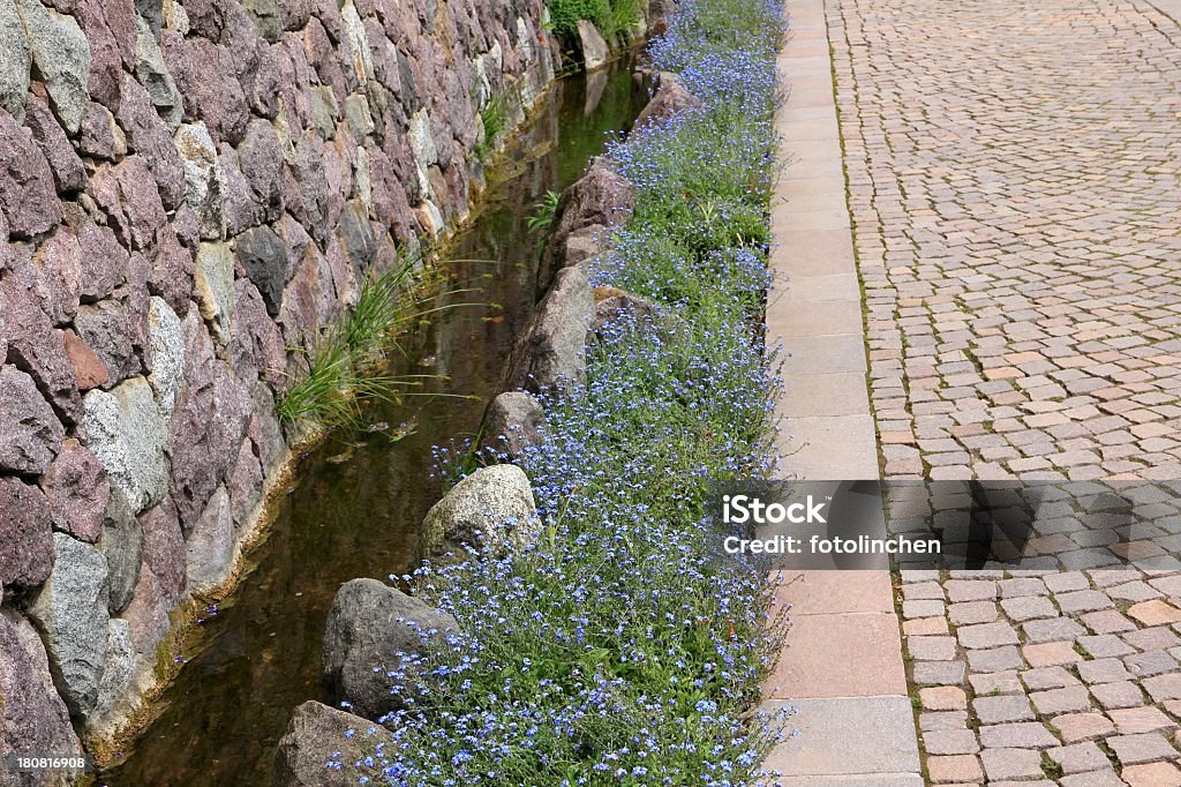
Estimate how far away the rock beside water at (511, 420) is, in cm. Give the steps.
Edges: (511, 391), (512, 457)
Real span ≈ 28.3 cm
Span in the image = √((512 - 511)² + (457 - 391)²) = 66 px
Focal length ≈ 1260 px
Distance from the camera = focal length × real span / span in the image = 1260 × 28.3 / 66 = 540.3 cm
